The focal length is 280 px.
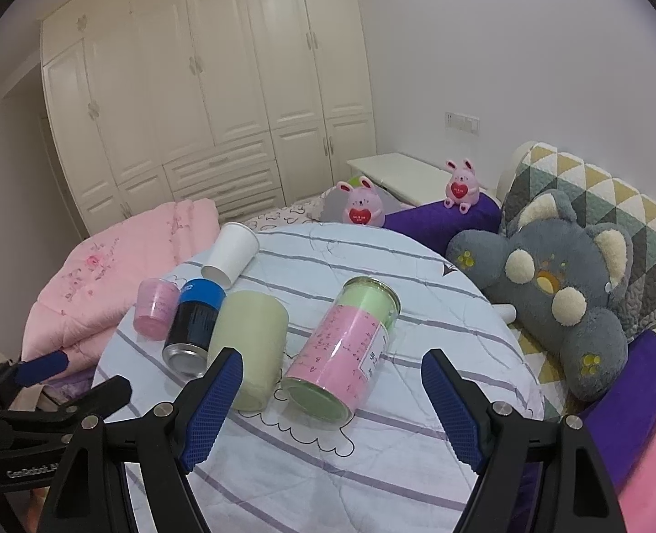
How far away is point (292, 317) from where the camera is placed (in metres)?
0.344

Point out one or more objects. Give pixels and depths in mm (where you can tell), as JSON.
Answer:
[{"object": "grey plush toy", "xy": [560, 287], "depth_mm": 507}, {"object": "white paper cup", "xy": [232, 251], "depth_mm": 402}, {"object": "patterned pillow", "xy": [610, 204]}, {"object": "pale green cup", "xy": [248, 341], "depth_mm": 245}, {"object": "folded pink quilt", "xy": [108, 277], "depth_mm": 818}, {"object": "small pink cup", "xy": [156, 306], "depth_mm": 323}]

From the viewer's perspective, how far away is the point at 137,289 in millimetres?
759

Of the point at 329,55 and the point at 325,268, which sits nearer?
the point at 325,268

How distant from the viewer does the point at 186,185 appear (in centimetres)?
174.8

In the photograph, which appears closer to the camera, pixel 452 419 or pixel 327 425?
pixel 452 419

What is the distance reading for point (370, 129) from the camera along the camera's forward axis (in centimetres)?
198.6

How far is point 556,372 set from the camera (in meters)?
0.492

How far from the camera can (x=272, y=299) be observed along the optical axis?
29.0 cm

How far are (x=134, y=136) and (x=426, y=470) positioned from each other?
84.21 inches

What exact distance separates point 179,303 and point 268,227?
1256 mm

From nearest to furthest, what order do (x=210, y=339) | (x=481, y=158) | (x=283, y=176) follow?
(x=210, y=339) < (x=481, y=158) < (x=283, y=176)

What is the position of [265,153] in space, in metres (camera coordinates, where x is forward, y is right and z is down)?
(1.842, -0.441, -0.796)

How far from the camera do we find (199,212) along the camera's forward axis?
4.362 ft

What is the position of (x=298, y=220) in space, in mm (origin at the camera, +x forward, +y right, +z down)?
(1510, -162, -250)

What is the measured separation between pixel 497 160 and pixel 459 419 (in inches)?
50.83

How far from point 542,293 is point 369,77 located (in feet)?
6.201

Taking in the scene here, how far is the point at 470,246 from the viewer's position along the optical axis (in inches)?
28.44
